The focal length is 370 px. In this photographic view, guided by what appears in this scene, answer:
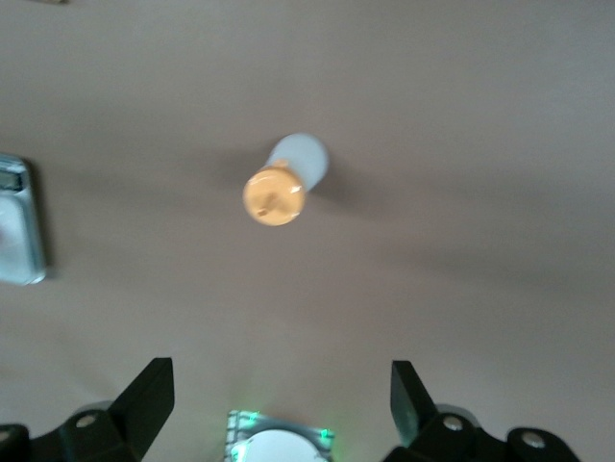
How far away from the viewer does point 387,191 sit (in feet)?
1.580

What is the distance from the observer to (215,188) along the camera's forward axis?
1.684ft

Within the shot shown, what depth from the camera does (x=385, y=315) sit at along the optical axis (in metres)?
0.555

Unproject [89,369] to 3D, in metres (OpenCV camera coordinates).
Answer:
(-0.411, 0.255, 0.689)

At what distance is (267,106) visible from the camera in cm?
46.1

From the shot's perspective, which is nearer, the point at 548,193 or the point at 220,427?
the point at 548,193

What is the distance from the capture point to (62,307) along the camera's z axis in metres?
0.638

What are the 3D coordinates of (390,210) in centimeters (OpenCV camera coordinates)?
(10.7, -2.9, 49.1)

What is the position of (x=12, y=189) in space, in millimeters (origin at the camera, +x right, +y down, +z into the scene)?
(-430, -63, 531)

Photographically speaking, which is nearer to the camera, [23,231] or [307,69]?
[307,69]

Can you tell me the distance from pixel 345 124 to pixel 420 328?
31.8 centimetres

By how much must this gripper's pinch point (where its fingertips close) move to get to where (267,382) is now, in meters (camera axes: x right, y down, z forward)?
(-0.062, 0.199, 0.477)

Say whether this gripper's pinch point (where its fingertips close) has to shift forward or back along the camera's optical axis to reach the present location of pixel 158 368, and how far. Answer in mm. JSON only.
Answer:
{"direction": "back", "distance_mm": 26}

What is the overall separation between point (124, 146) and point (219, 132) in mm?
140

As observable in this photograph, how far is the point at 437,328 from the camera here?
1.813 ft

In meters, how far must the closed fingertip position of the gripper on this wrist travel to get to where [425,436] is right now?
0.076

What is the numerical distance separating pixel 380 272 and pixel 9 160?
54.7 centimetres

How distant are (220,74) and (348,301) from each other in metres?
0.355

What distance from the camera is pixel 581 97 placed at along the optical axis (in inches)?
16.14

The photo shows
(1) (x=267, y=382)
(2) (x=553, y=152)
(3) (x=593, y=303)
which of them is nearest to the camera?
(2) (x=553, y=152)

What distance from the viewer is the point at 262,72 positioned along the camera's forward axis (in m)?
0.446

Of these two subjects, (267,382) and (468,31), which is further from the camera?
(267,382)

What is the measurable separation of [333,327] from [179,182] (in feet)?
1.032

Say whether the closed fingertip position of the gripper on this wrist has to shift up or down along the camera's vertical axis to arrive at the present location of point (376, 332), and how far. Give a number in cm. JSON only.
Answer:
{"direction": "down", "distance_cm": 9.3}

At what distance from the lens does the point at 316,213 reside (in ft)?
1.663

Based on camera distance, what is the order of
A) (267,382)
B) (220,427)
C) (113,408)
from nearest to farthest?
(113,408) < (267,382) < (220,427)

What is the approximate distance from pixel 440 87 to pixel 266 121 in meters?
0.211
